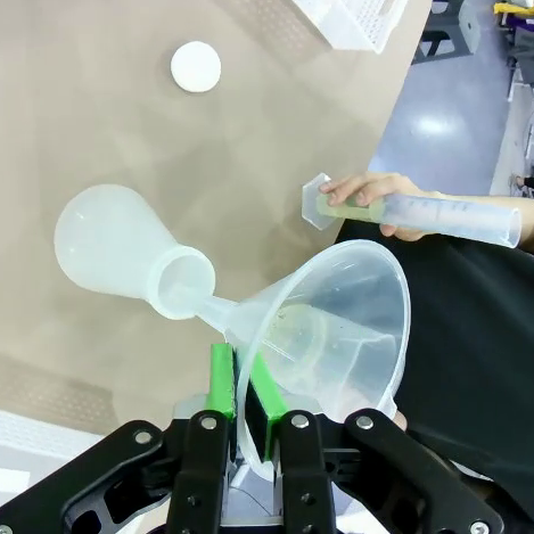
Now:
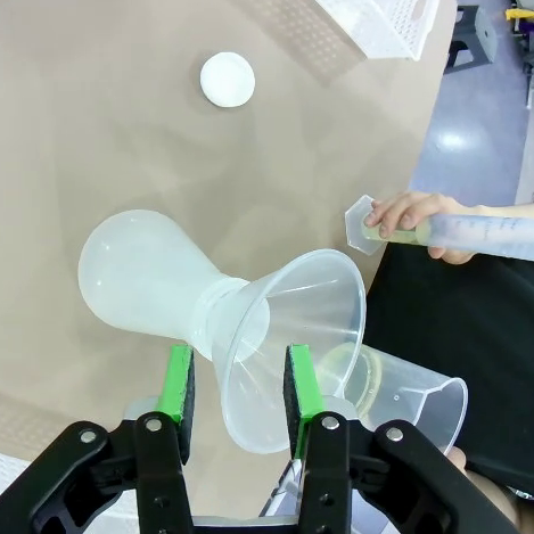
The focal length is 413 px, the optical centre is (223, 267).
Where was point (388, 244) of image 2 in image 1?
[343, 221]
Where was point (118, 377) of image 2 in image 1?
[88, 334]
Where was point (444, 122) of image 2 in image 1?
[421, 109]
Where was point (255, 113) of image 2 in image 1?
[221, 97]
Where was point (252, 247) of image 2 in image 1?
[212, 220]
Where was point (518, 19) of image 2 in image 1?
[506, 14]
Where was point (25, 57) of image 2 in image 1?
[13, 44]
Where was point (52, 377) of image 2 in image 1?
[28, 332]
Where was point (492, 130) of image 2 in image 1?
[470, 119]
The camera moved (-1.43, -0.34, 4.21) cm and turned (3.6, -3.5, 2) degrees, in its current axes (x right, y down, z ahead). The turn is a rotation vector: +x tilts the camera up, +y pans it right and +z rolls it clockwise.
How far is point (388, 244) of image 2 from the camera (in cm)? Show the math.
Same point in image 1: (343, 221)
Lens distortion: too large to triangulate
Estimated depth ≈ 56.1 cm
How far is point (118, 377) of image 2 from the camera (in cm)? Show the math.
Same point in image 1: (88, 334)
Lens distortion: too large to triangulate
Estimated depth ≈ 36.9 cm
